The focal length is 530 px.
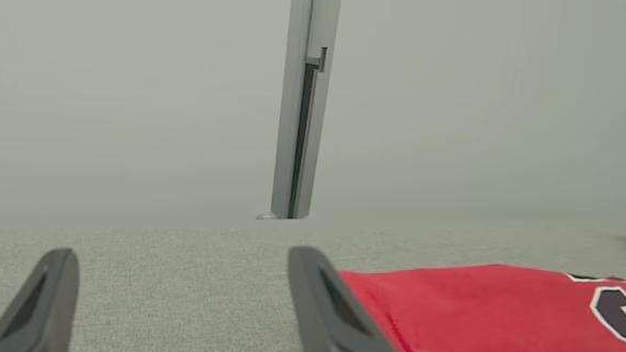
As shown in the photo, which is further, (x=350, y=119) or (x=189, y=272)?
(x=350, y=119)

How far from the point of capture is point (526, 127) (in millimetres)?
916

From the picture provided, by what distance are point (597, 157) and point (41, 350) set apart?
1.019m

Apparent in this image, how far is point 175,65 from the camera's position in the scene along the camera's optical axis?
0.759 m

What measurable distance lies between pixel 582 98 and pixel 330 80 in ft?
1.297

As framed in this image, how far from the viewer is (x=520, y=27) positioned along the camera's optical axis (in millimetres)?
860

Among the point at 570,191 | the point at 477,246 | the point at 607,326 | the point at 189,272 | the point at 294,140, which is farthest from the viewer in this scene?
the point at 570,191

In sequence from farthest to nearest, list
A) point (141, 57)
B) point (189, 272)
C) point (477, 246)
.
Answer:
1. point (141, 57)
2. point (477, 246)
3. point (189, 272)

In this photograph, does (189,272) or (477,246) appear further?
(477,246)

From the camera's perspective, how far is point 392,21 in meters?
0.811

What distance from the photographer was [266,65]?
79.7 cm

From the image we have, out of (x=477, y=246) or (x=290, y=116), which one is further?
(x=290, y=116)

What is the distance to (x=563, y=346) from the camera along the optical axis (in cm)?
30.4

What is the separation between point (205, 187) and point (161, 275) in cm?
45.1

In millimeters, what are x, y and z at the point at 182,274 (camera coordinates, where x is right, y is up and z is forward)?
(-99, -76, 395)

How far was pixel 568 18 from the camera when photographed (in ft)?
2.862

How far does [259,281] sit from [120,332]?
0.387ft

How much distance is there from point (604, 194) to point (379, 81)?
44.9cm

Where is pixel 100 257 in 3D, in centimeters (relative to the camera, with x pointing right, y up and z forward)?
(-17.3, -6.6, 41.0)

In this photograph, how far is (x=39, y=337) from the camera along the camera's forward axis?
70mm

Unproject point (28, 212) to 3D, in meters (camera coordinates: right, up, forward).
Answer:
(-0.445, -0.053, 0.765)

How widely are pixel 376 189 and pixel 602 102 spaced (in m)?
0.367

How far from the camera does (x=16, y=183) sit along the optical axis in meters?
0.746
